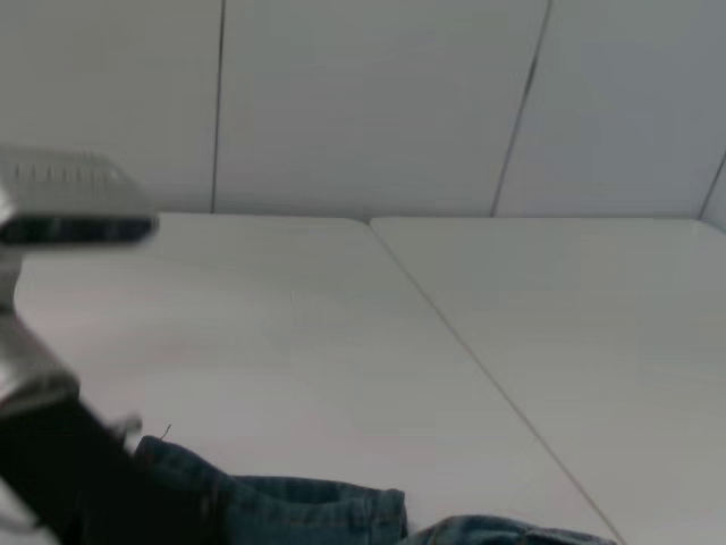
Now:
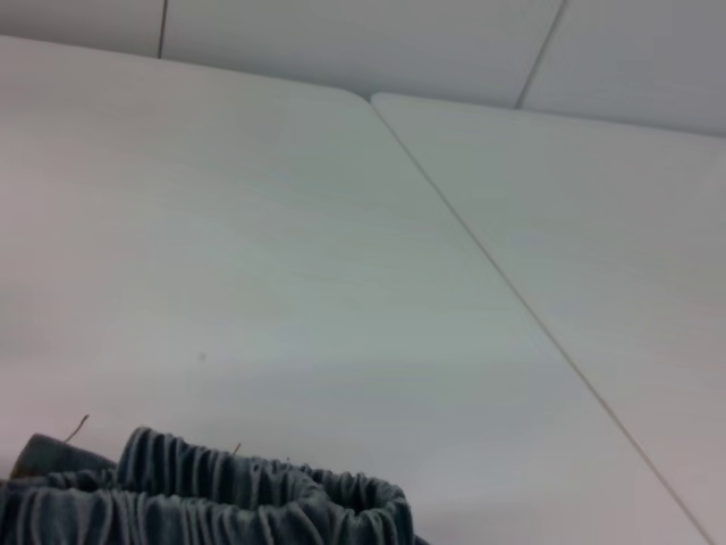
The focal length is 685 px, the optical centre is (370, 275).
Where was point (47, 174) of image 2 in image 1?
[142, 301]
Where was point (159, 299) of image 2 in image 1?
[215, 373]
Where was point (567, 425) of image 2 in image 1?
[496, 437]
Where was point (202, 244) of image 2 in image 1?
[243, 337]
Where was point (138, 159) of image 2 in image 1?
[200, 285]
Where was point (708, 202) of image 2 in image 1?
[654, 273]
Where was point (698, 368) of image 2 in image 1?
[611, 396]
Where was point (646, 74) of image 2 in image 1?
[596, 176]
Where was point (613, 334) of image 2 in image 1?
[544, 376]
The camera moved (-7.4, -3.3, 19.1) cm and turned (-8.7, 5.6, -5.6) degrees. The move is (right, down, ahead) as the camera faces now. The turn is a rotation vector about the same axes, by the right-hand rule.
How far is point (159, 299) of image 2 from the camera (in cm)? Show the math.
Match in image 1: (215, 373)
Lens distortion: small
Corrected for the turn = (215, 373) rotated by (8.7, -5.6, 5.6) degrees = (140, 251)
Shift in y = 251 - 299 = -48 px
Pixels from centre = 251 - 275 = -24 px
Depth = (focal length * move down - pixels from centre * move ahead) / shift = (685 * (-3.3) - (-24) * 19.1) / (-48) = (-2260.5 - (-458.4)) / (-48) = -1802.1 / (-48) = 37.5 cm
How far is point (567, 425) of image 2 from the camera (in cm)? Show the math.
Match in image 1: (496, 437)
Lens distortion: small
Corrected for the turn = (496, 437) rotated by (8.7, -5.6, 5.6) degrees = (415, 337)
Shift in x = 415 - 567 = -152 px
Pixels from centre = 415 - 370 = 45 px
Depth = (focal length * move right - pixels from centre * move ahead) / shift = (685 * (-7.4) - 45 * 19.1) / (-152) = (-5069 - 859.5) / (-152) = -5928.5 / (-152) = 39.0 cm
